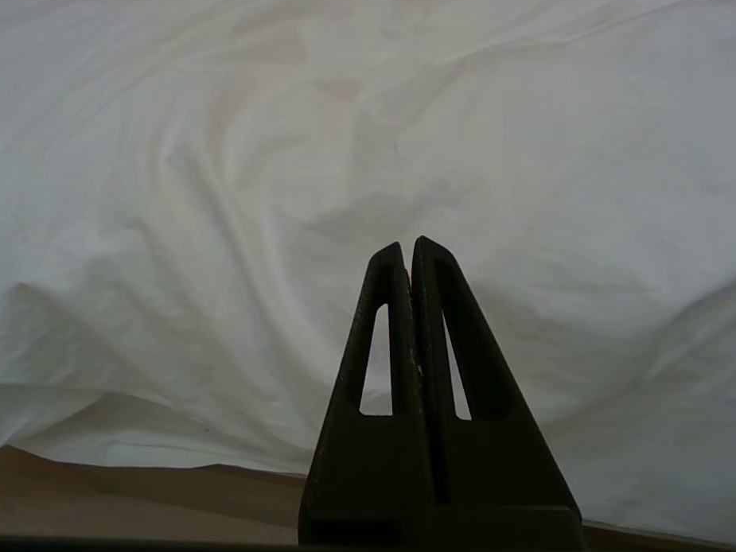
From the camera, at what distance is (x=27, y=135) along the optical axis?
35.0cm

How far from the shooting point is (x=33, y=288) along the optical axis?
30.7 centimetres

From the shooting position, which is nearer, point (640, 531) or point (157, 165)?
point (157, 165)

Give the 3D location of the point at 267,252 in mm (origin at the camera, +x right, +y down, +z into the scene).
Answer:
(-59, -14, 303)

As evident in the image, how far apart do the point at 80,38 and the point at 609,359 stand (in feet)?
1.585

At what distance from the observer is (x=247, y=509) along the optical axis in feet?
2.508

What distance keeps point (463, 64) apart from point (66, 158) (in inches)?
10.22

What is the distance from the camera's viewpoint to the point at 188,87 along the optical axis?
13.42 inches

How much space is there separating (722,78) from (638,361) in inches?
6.50

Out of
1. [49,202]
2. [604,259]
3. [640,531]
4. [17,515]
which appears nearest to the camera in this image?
[604,259]

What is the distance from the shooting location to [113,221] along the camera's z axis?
0.306 m

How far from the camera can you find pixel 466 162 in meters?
0.280

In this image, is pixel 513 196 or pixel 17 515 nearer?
pixel 513 196

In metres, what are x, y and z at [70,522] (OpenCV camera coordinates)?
(-0.446, 0.370, 0.757)

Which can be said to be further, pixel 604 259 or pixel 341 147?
pixel 341 147

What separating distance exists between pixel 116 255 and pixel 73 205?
0.145 ft

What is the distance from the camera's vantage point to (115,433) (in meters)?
0.484

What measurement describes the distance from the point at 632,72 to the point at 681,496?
12.33 inches

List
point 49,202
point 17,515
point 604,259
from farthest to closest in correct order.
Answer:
point 17,515 > point 49,202 > point 604,259

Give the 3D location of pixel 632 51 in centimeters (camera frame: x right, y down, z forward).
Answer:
(15.3, -13.0, 29.9)

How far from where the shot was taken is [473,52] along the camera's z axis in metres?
0.419

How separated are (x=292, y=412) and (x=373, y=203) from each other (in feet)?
0.456

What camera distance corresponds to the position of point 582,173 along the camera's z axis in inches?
10.51
